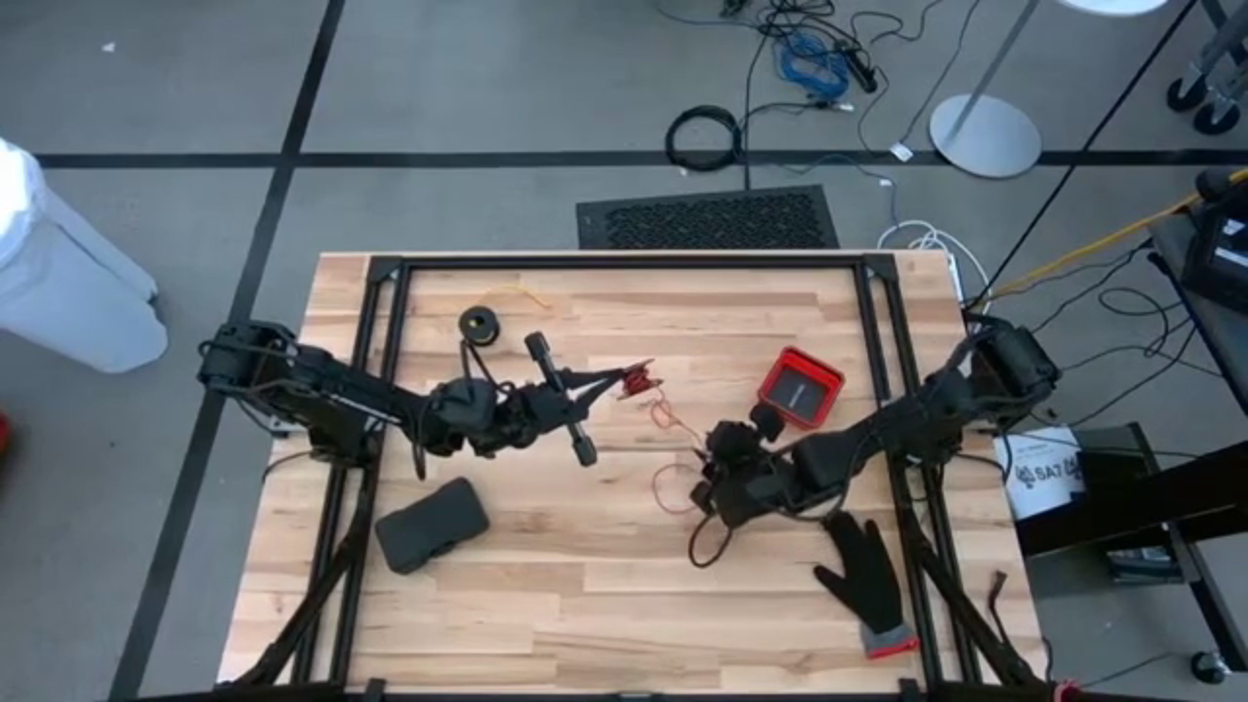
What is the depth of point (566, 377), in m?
0.774
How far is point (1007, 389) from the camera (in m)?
0.680
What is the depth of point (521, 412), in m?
0.777
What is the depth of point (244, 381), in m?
0.679
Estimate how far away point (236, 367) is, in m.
0.674
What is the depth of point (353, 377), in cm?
72.0
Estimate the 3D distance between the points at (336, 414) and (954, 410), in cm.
79.7
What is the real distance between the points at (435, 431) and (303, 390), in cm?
16.1
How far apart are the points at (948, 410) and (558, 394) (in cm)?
44.8
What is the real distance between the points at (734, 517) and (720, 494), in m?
0.034
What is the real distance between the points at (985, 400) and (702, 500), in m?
0.385
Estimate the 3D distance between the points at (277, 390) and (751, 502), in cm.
56.6
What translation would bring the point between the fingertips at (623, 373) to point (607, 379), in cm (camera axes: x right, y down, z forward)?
-2.0, 0.7, -0.9
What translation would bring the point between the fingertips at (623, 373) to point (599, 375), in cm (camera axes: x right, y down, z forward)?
-3.0, 0.2, -1.0
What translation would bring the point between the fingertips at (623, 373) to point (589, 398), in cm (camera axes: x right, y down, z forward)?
-4.2, 3.2, -1.3
